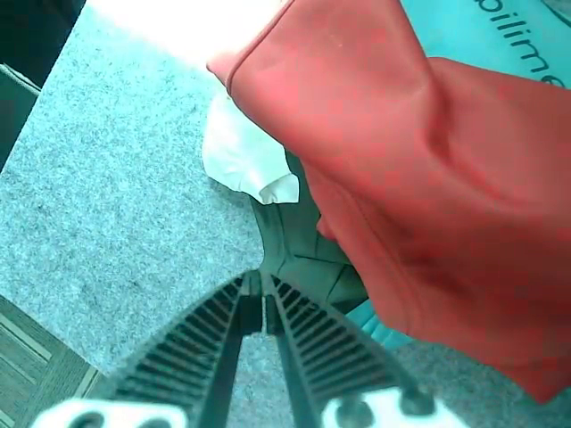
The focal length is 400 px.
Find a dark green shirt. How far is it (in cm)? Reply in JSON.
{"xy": [299, 242], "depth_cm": 25.4}
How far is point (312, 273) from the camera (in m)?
0.243
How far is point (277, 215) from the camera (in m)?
0.270
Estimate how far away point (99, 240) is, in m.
0.307
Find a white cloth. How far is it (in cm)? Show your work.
Position in the image: (242, 156)
Endpoints: (206, 124), (289, 203)
Span in the image = sqrt((289 - 206)**2 + (203 - 124)**2) = 115 px
True span ~ 7.3 cm
Distance from the camera = focal length * true span / span in the image = 400 * 7.3 / 115 = 25.4 cm
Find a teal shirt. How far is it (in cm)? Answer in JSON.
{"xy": [500, 37], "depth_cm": 19.7}
